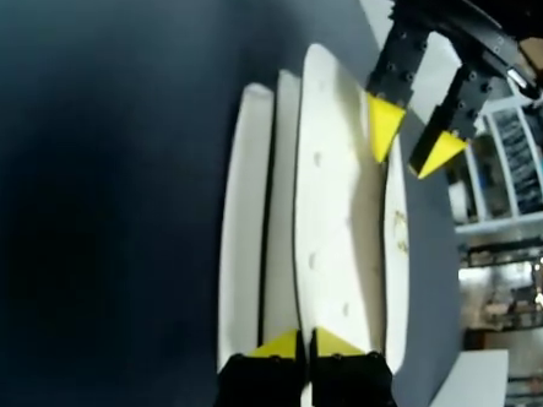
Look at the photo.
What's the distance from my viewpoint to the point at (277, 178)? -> 6.2 in.
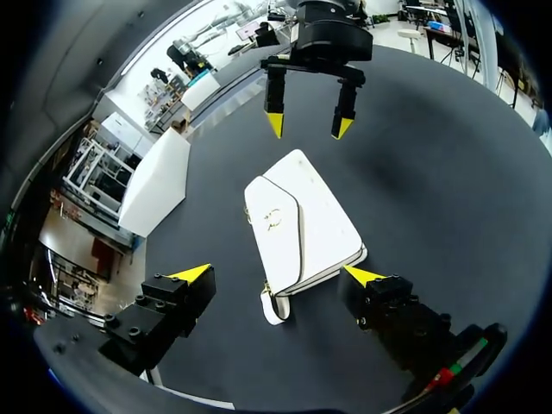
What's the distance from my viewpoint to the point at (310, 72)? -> 7.2 in.
